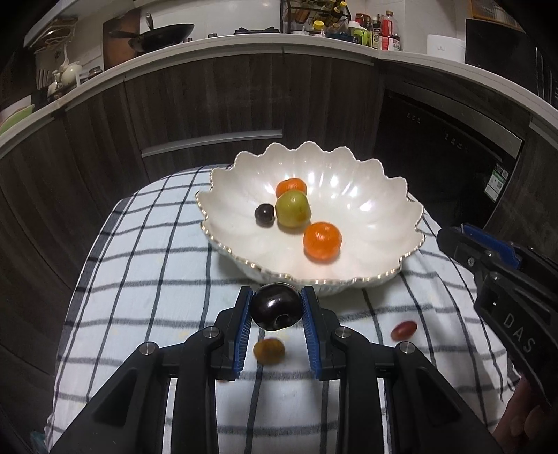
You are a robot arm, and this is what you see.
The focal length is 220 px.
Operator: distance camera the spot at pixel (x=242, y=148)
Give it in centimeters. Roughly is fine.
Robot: About 79 centimeters
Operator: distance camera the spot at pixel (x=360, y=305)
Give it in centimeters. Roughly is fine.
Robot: About 21 centimeters
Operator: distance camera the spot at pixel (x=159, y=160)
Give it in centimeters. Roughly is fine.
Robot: About 75 centimeters
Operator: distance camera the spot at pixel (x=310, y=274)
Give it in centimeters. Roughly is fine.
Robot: About 24 centimeters
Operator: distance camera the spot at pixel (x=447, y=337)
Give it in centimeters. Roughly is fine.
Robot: About 17 centimeters
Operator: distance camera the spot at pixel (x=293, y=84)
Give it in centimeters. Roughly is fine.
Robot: About 63 centimeters
